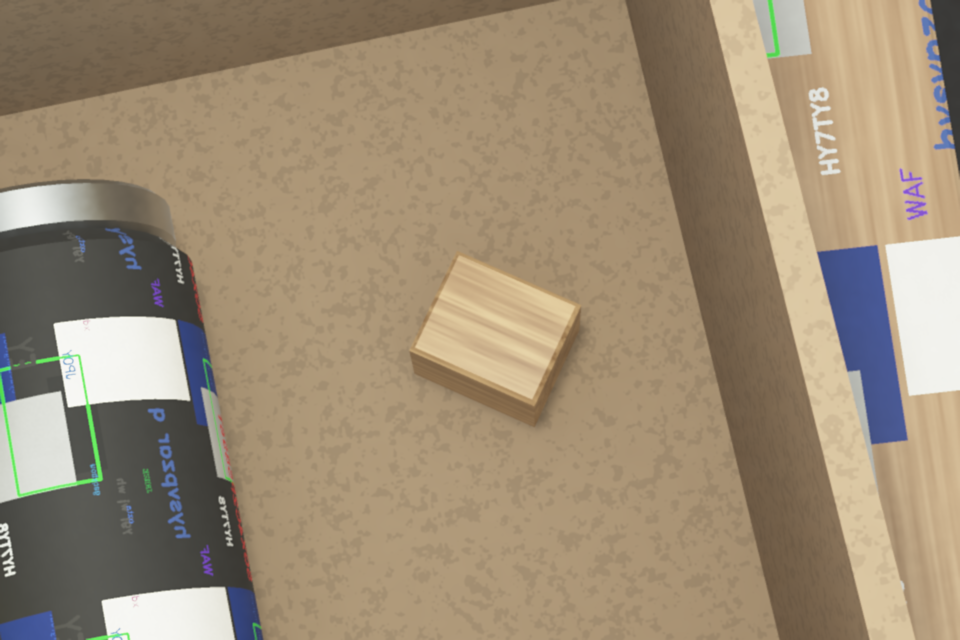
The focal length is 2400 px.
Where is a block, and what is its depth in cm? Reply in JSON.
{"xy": [495, 338], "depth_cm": 71.0}
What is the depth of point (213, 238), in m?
0.755
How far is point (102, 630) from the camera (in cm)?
63.8
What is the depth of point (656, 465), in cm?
73.4
